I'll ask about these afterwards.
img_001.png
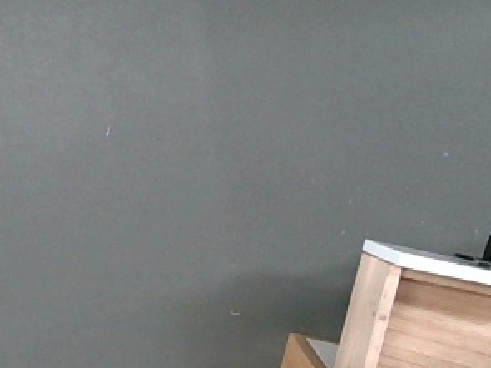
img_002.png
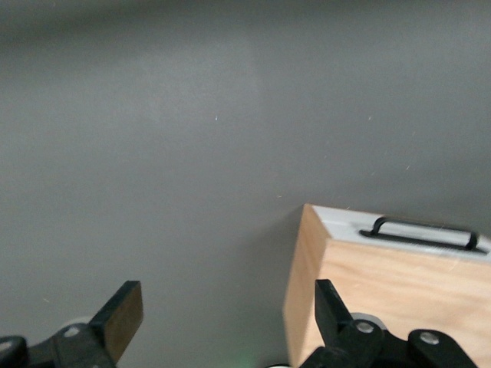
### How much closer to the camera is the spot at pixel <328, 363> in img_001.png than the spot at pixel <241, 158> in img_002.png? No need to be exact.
3 inches

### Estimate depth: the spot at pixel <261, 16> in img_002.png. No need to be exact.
22 inches

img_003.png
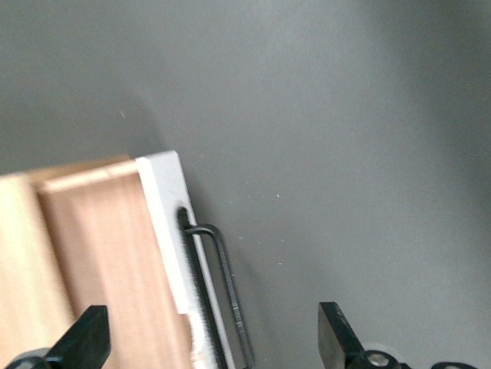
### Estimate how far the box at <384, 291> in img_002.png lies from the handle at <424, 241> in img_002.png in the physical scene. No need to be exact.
5 inches

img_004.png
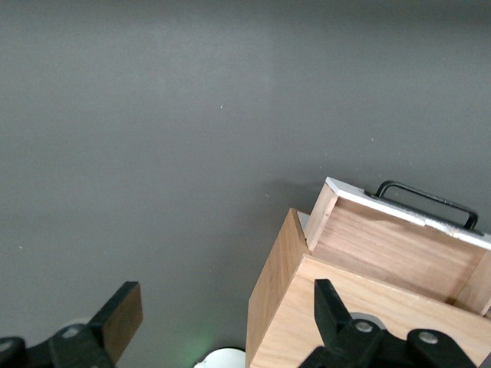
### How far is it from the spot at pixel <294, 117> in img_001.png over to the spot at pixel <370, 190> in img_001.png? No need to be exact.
4 inches

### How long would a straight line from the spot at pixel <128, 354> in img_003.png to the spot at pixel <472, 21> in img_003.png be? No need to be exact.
21 inches

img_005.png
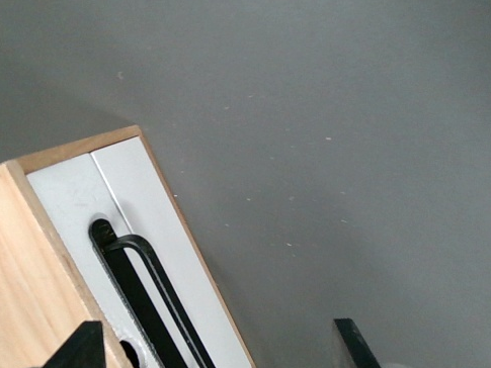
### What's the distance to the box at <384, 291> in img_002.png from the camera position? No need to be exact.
17 inches

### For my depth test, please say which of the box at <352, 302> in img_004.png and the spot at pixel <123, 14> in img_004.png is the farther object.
The spot at pixel <123, 14> in img_004.png

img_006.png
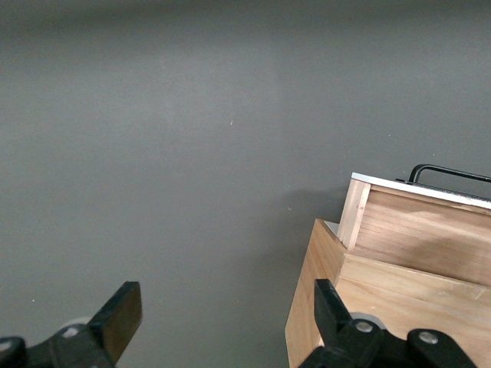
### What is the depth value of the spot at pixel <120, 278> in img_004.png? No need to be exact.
28 inches

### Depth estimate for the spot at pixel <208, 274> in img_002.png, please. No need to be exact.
26 inches

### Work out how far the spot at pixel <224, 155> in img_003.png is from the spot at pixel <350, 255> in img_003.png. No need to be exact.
8 inches

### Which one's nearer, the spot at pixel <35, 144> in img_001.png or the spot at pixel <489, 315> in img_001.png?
The spot at pixel <489, 315> in img_001.png

